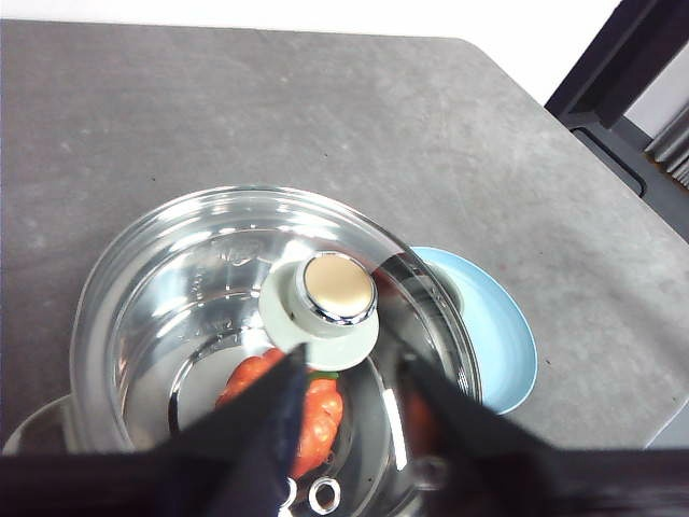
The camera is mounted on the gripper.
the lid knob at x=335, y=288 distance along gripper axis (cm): 11
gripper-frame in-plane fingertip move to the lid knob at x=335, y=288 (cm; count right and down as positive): -1, 3
